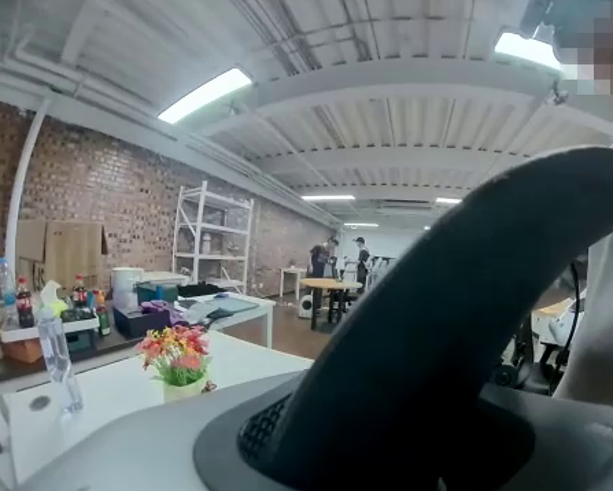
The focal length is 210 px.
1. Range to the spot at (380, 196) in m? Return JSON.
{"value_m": 4.54}
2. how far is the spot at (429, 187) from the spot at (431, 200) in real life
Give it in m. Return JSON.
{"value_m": 0.33}
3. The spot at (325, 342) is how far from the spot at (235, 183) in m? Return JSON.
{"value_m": 3.23}
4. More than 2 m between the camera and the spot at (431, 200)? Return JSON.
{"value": true}
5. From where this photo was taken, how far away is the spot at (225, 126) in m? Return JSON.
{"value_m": 2.55}
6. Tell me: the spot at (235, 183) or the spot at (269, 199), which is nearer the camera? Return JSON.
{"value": "spot at (235, 183)"}
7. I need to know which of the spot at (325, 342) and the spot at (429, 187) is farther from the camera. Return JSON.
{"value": "spot at (429, 187)"}
